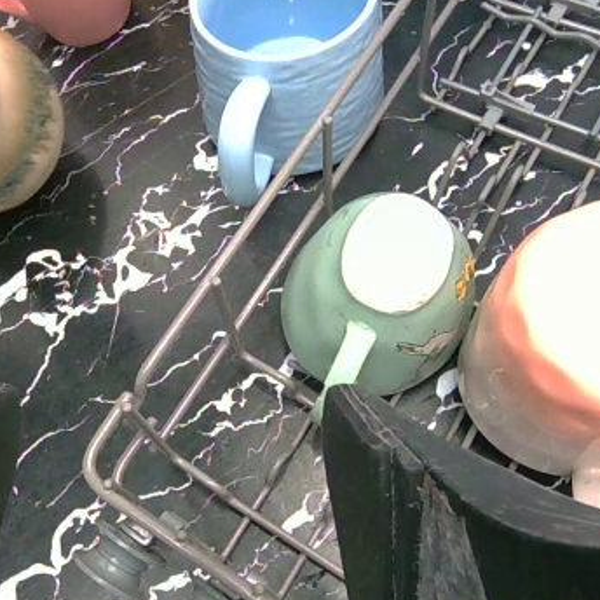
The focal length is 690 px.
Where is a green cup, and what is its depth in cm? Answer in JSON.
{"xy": [375, 302], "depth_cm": 26.4}
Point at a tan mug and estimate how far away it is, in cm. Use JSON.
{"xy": [4, 95], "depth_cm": 32.9}
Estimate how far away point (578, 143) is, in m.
0.360
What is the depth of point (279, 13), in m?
0.374
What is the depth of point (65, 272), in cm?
38.1
